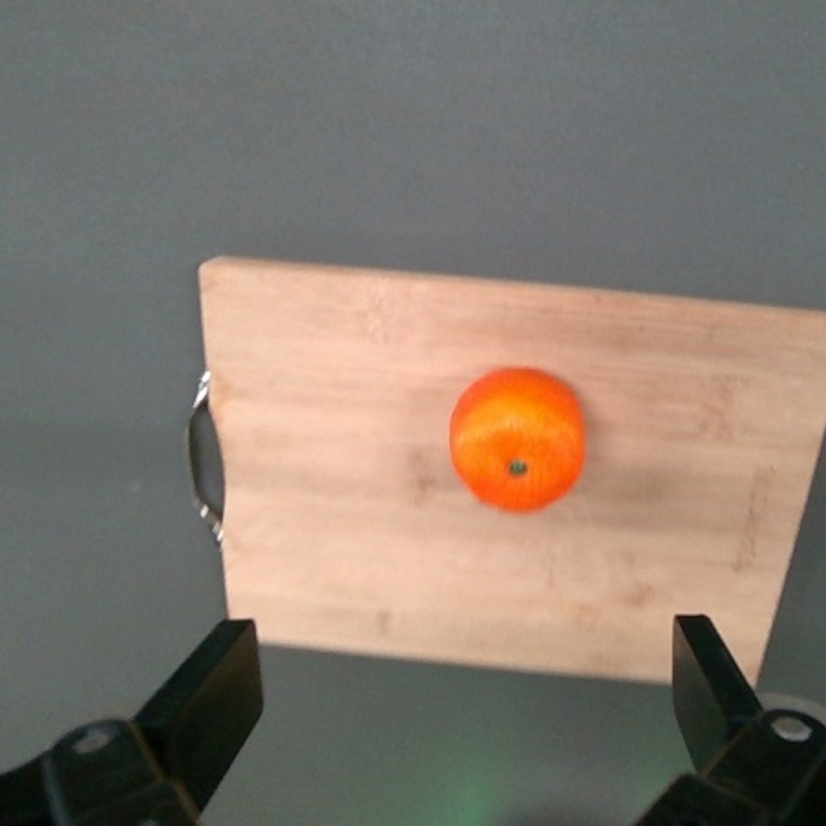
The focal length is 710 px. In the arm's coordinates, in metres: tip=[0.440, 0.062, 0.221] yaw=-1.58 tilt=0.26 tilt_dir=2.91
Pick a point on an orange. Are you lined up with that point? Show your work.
Orange: at (518, 423)
Spot straight below the gripper: (511, 406)
Error right in the image ≈ 0.003 m
Error up in the image ≈ -0.006 m
Image right, in the arm's axes = (cos(yaw), sin(yaw)) = (cos(-1.58), sin(-1.58)) = (-0.009, -1.000)
Image up, in the arm's axes = (-sin(yaw), cos(yaw)) = (1.000, -0.009)
Move = error right × image right + error up × image up = 0.003 × (-0.009, -1.000) + (-0.006) × (1.000, -0.009) = (-0.006, -0.003) m
New position = tip + move = (0.440, 0.062) + (-0.006, -0.003) = (0.434, 0.059) m
Length of the move = √((-0.006)² + (-0.003)²) = 0.007 m
Lined up (within 0.02 m)? 0.007 < 0.02, so yes
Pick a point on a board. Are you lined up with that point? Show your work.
Board: at (359, 547)
Spot straight below the gripper: (511, 406)
Error right in the image ≈ -0.094 m
Error up in the image ≈ -0.108 m
Image right, in the arm's axes = (cos(yaw), sin(yaw)) = (cos(-1.58), sin(-1.58)) = (-0.009, -1.000)
Image up, in the arm's axes = (-sin(yaw), cos(yaw)) = (1.000, -0.009)
Move = error right × image right + error up × image up = -0.094 × (-0.009, -1.000) + (-0.108) × (1.000, -0.009) = (-0.107, 0.095) m
New position = tip + move = (0.440, 0.062) + (-0.107, 0.095) = (0.333, 0.157) m
Length of the move = √((-0.107)² + 0.095²) = 0.143 m
Lined up (within 0.02 m)? 0.143 ≥ 0.02, so no
